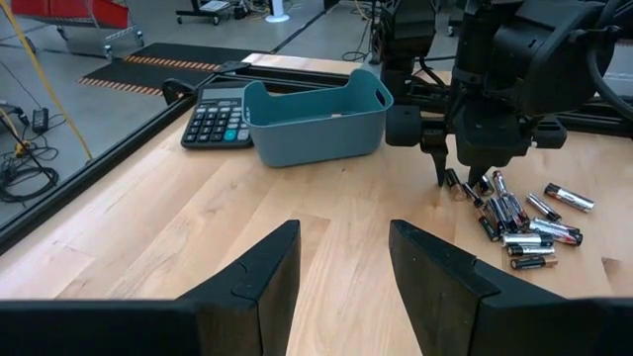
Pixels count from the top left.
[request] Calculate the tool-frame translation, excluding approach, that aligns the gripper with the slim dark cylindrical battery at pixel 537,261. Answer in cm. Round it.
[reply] Move the gripper 21 cm right and 13 cm down.
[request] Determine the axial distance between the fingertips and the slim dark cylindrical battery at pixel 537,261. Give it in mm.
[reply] I'd say 178 mm.
